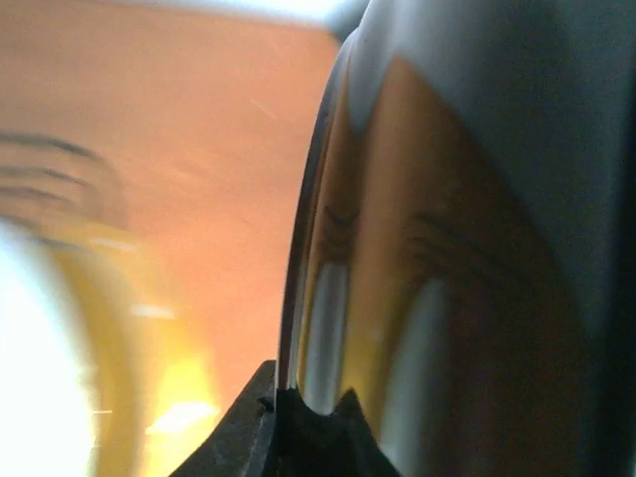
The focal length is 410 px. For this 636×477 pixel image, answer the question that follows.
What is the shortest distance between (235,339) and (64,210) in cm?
20.0

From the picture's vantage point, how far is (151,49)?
0.43 meters

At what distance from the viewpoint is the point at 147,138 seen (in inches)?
15.90

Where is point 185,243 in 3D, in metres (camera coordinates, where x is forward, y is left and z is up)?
(0.407, 0.133, -0.005)

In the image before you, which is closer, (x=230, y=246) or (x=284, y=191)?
(x=230, y=246)

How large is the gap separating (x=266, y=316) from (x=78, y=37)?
33.5cm

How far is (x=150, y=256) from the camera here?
1.248 feet

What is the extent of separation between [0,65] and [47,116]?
51mm

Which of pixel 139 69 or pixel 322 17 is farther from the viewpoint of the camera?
pixel 322 17

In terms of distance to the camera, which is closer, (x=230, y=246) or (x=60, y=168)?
(x=60, y=168)

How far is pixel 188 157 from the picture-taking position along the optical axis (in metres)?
0.43

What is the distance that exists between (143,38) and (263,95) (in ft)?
0.50

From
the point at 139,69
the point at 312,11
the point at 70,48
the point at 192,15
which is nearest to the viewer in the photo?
the point at 70,48

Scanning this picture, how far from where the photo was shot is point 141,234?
0.38m

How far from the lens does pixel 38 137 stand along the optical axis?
338 millimetres

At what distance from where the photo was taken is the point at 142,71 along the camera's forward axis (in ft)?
1.37

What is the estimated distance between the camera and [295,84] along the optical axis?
0.57 meters

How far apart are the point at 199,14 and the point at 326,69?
213mm

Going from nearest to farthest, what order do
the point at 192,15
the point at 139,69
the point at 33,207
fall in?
the point at 33,207, the point at 139,69, the point at 192,15

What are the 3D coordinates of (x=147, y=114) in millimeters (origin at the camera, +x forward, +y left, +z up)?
(409, 175, 126)

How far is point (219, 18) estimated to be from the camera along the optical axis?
1.645ft

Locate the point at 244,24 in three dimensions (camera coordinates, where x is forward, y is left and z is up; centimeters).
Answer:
(52.8, 9.6, 28.2)

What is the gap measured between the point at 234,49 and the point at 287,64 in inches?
3.40
